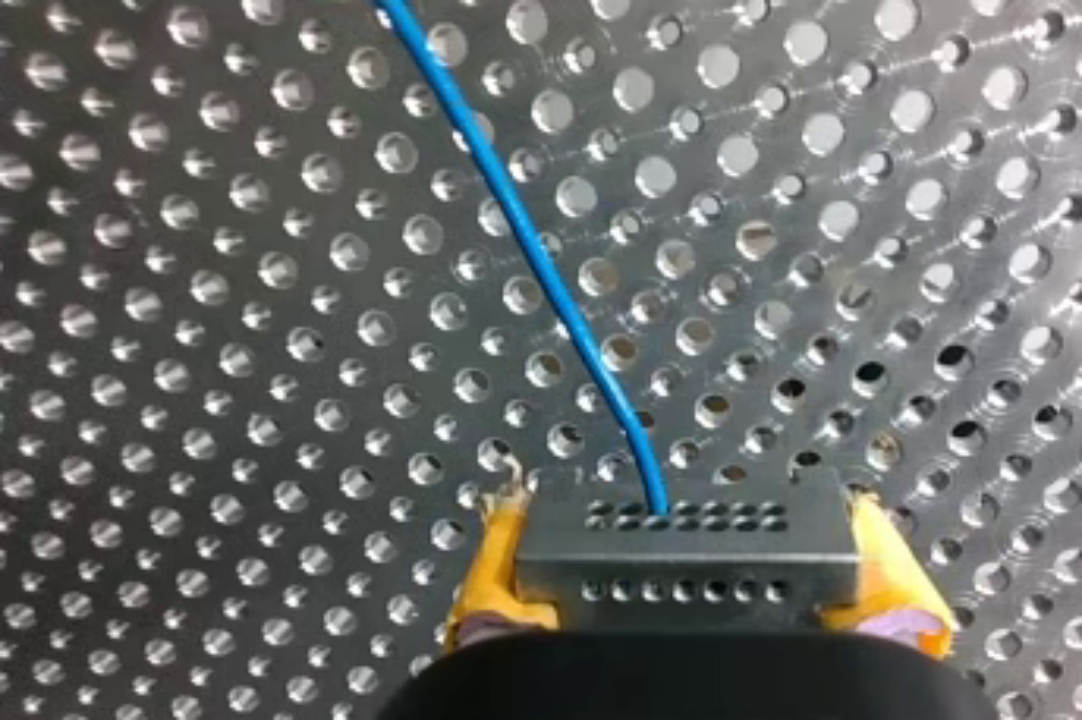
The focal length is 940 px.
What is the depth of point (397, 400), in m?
0.254
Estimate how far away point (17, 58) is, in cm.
23.3
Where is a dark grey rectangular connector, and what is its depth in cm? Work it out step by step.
Pixel: (734, 564)
Opposite edges: (520, 551), (857, 551)
Size in pixels = 857 - 520 = 337 px
Physical size ~ 4.0 cm
Distance = focal length * physical size / size in pixels = 940 * 4.0 / 337 = 11.2 cm
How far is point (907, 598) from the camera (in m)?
0.116
